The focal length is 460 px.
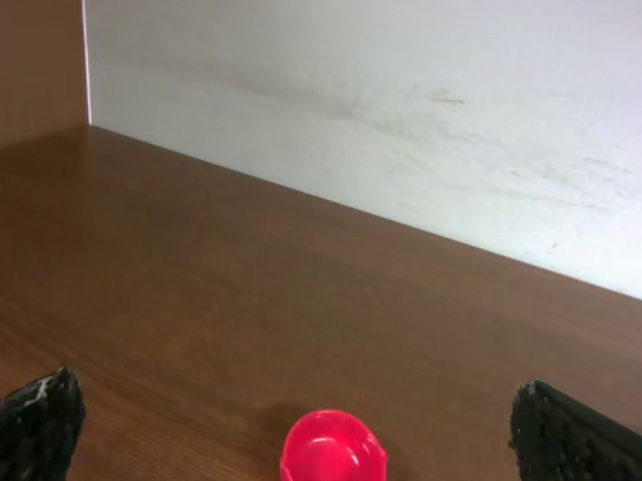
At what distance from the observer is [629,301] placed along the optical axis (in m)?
0.57

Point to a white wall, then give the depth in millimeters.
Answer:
[448,111], 563 millimeters

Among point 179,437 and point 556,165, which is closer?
point 179,437

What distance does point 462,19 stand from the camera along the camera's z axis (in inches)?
20.52

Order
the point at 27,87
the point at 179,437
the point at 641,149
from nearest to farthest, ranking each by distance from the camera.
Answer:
the point at 179,437, the point at 641,149, the point at 27,87

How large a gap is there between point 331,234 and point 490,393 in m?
0.26

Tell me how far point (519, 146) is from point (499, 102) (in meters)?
0.06

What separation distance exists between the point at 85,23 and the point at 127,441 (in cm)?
62.5

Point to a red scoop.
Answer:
(334, 453)

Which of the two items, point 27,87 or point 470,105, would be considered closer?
point 470,105

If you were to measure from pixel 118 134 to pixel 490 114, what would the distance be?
1.766ft

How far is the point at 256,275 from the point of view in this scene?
1.465 ft

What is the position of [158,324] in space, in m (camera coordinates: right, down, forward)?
(-0.128, 0.066, 0.359)

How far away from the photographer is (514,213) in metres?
0.59

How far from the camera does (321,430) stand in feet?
0.93

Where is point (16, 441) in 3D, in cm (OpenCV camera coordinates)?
(-4.9, 3.2, 7.2)

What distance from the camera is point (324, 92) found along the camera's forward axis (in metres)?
0.60

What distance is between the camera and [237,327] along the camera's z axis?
1.236ft

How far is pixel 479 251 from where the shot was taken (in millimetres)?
607
